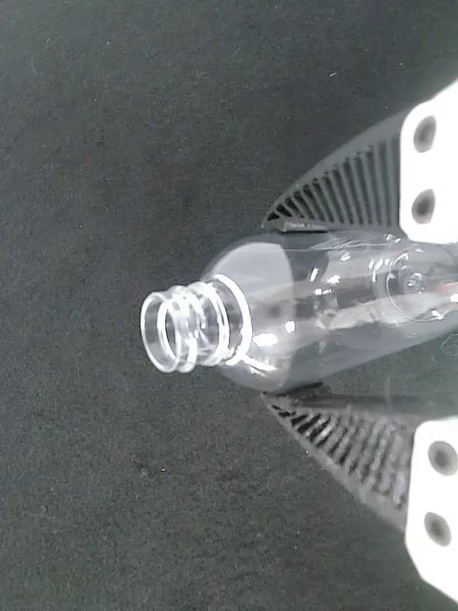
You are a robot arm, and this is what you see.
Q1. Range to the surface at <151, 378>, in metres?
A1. 0.24 meters

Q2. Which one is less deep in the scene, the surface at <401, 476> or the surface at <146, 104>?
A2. the surface at <401, 476>

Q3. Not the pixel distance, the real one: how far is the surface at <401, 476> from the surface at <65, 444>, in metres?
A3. 0.21 meters

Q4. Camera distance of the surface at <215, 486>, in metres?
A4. 0.23 meters

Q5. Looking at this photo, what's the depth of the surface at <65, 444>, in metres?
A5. 0.25 meters

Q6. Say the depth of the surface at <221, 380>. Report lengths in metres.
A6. 0.23 meters

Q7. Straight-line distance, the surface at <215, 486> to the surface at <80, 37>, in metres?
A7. 0.26 meters

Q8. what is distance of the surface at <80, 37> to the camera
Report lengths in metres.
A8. 0.25 meters

